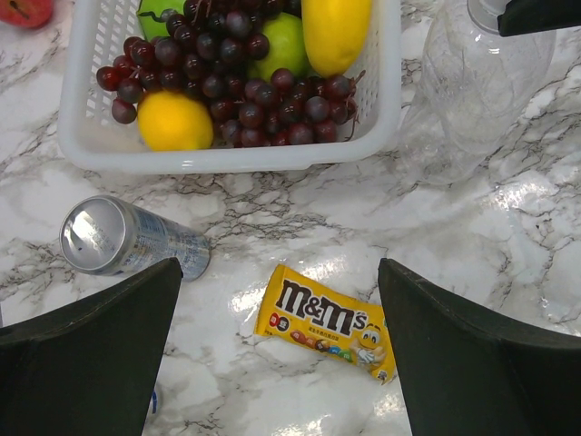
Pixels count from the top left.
**Suppose the yellow candy packet at (301, 312) is to be moved into the bottle at (481, 76)'s column of the photo. Is the needed shift toward the right?**
yes

**Pushing the bottle at (481, 76) from its right side in the image, would it travel toward the edge or the middle of the photo?**
the middle

